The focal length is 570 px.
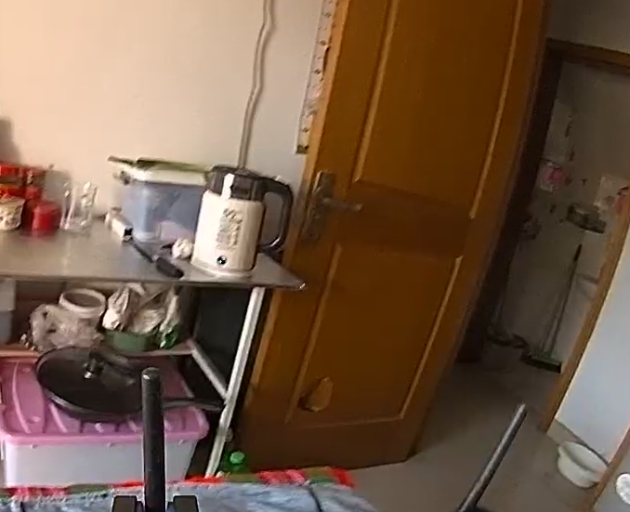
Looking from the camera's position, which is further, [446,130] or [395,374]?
[395,374]

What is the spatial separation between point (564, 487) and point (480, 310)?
125.4 cm

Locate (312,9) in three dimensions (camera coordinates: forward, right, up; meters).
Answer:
(1.690, 0.034, 0.774)

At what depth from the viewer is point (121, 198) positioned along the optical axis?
57.10 inches

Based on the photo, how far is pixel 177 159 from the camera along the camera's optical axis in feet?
5.256

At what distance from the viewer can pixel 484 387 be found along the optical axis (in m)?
3.125

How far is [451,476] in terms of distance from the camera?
210.2 cm

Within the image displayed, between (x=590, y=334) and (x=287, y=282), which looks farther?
(x=590, y=334)

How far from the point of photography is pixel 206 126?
5.330 feet

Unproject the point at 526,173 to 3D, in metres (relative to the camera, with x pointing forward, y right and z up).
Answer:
(3.268, 1.289, 0.528)

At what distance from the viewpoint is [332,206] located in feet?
4.921

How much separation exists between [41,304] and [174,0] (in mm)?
939

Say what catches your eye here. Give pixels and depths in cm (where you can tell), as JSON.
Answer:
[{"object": "chopstick", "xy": [154, 449]}, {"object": "shelves", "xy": [18, 263], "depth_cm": 106.3}]

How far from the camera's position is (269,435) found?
1.668 m

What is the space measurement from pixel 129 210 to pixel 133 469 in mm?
664

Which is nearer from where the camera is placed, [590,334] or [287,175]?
[287,175]

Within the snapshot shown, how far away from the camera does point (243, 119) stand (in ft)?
5.519

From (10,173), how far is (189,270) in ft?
1.811
